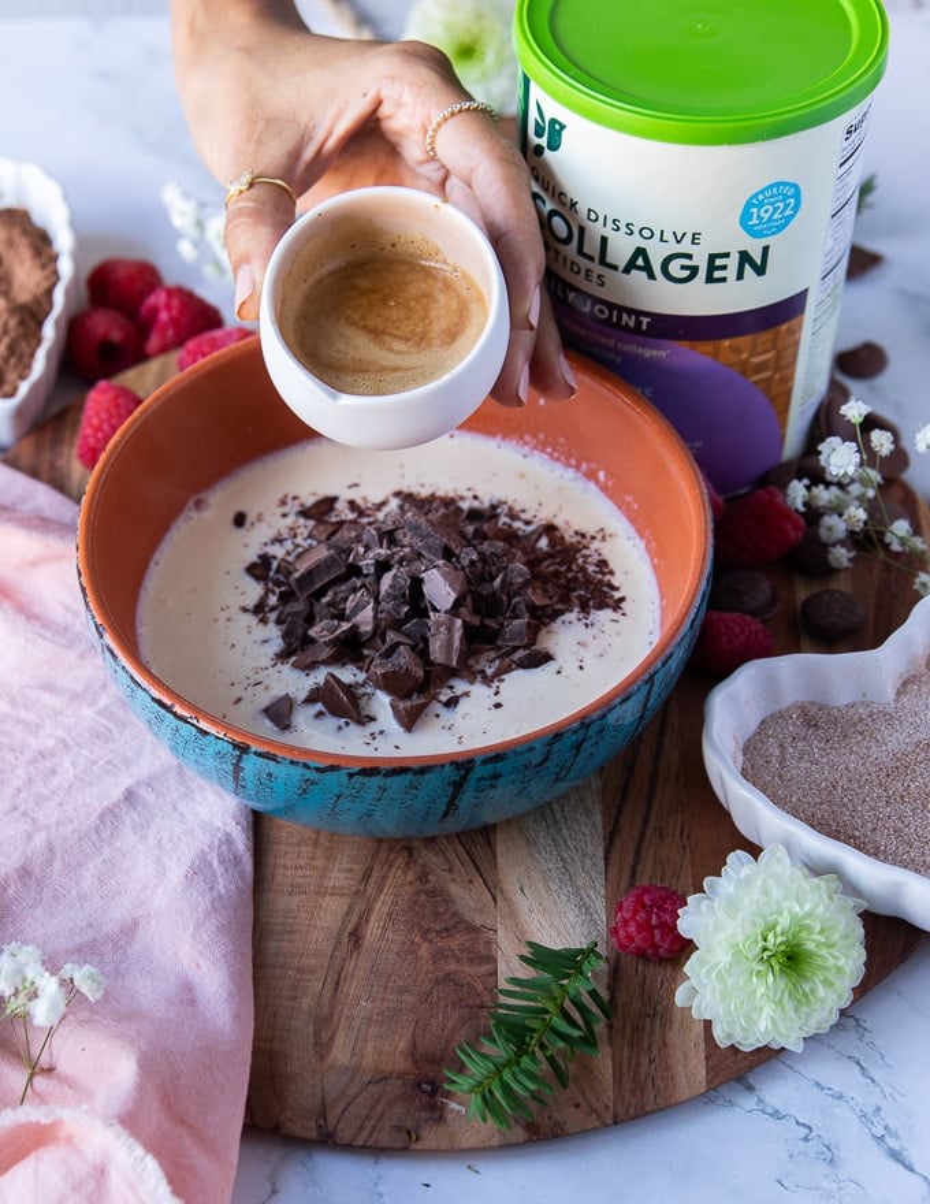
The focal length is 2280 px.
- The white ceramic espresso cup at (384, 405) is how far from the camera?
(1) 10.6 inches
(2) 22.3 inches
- 2
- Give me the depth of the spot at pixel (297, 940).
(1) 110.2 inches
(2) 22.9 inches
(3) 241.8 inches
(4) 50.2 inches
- 2
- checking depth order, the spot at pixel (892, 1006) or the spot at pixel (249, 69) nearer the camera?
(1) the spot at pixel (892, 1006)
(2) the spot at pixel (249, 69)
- 1
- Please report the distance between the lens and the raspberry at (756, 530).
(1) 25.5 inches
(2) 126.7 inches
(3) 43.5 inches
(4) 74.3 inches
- 1
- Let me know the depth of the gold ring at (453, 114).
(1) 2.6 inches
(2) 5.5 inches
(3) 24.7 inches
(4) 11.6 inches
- 3
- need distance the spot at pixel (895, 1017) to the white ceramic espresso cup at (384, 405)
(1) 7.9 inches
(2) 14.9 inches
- 1
